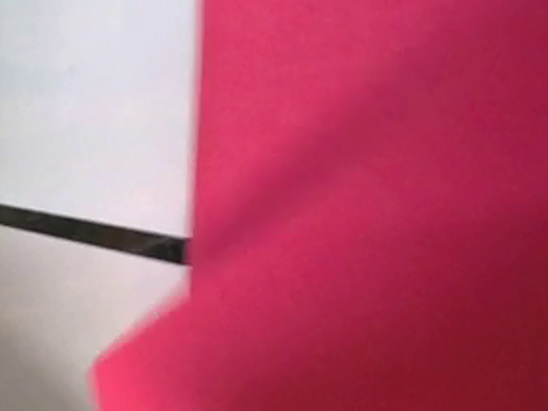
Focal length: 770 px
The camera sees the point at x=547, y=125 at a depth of 68 mm.
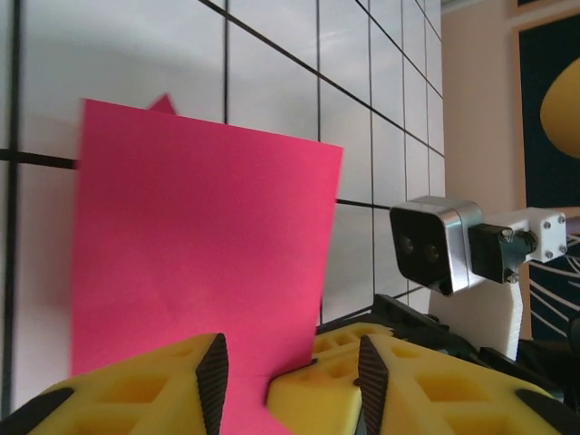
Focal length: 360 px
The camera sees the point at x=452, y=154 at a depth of 658 mm.
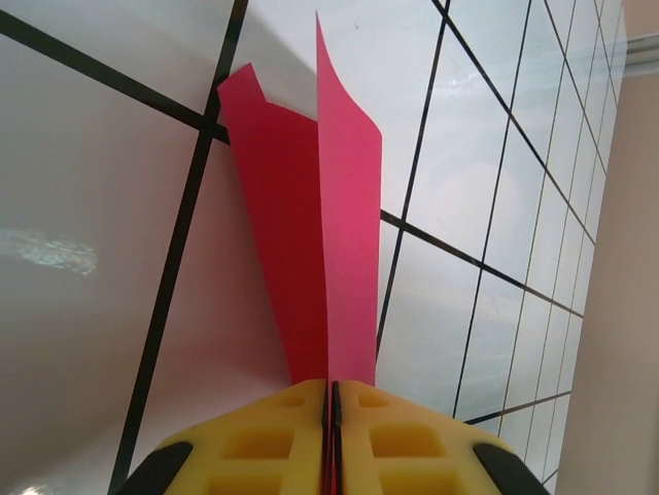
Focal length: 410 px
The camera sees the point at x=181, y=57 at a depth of 97 mm.
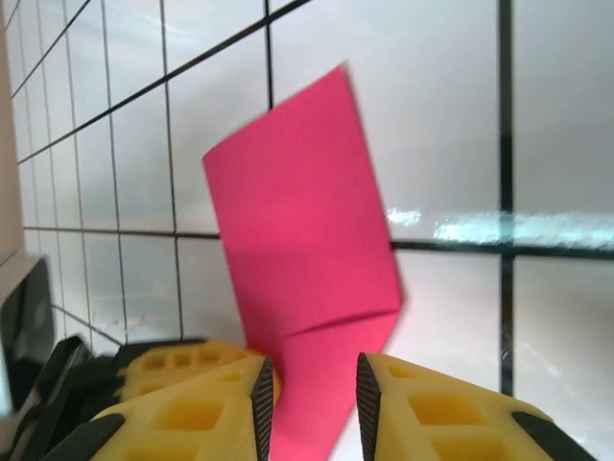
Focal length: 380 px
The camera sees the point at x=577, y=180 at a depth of 96 mm.
